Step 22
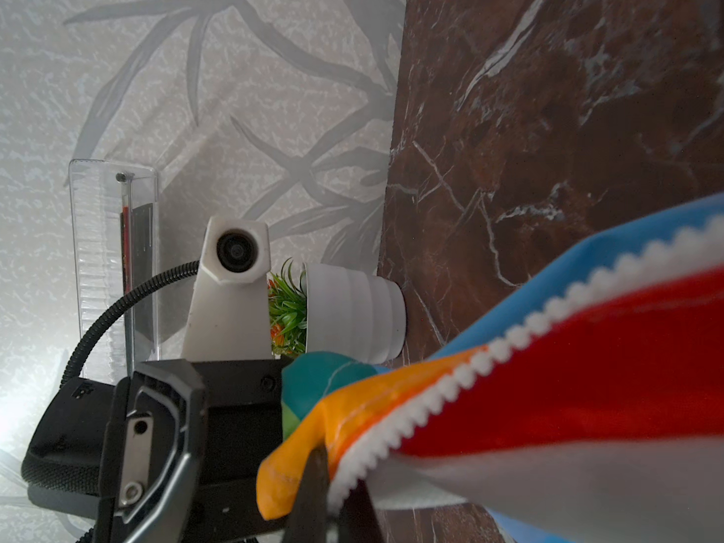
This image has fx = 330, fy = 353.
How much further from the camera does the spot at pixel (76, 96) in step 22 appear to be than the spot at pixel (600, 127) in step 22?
231mm.
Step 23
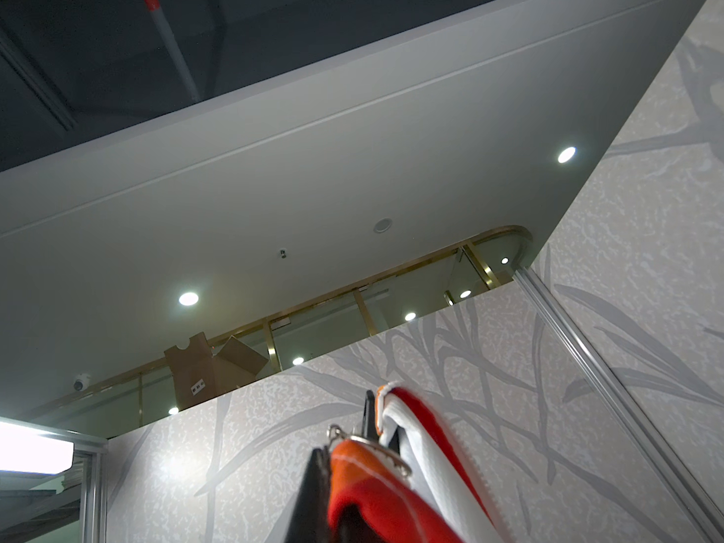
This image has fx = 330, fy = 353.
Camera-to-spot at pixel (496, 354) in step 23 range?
755mm.
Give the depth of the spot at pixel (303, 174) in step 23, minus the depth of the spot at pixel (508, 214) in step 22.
1502mm.
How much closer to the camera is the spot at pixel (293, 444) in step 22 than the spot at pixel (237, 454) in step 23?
570mm.
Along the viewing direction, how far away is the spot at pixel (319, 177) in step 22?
513mm.
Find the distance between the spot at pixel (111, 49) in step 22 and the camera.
405mm.
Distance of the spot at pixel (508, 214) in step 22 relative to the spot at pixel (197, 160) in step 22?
423mm.
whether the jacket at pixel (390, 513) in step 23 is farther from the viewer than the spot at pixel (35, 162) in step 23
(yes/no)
No.
